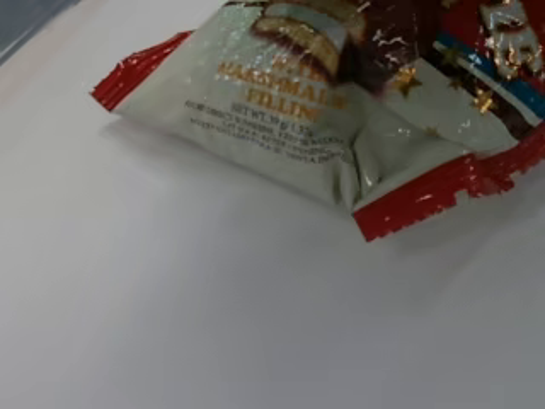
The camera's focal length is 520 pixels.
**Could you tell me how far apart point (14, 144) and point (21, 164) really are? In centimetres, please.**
I'd say 2.0 centimeters.

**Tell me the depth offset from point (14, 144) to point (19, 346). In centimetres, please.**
Approximately -7.5 centimeters.

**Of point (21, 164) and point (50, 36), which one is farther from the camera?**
Point (50, 36) lies farther out.

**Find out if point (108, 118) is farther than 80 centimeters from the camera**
no

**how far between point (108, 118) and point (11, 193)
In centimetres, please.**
Best guess: 7.9 centimeters.

